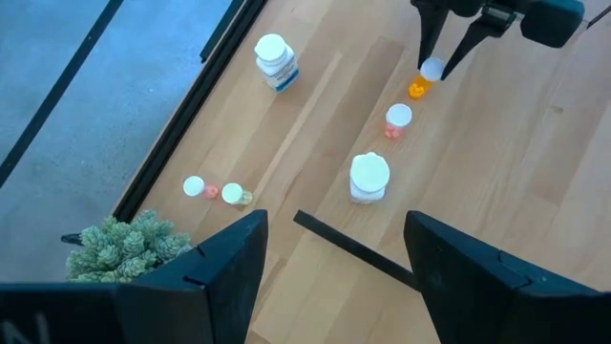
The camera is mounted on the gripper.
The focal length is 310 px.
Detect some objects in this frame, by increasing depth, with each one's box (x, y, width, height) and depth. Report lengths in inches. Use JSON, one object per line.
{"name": "white pill bottle", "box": [349, 152, 41, 52], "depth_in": 12.5}
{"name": "green succulent plant", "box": [67, 210, 124, 73], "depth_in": 13.2}
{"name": "small yellow pill bottle", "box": [221, 183, 32, 22], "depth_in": 15.8}
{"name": "white pill bottle", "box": [254, 33, 45, 60], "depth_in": 16.2}

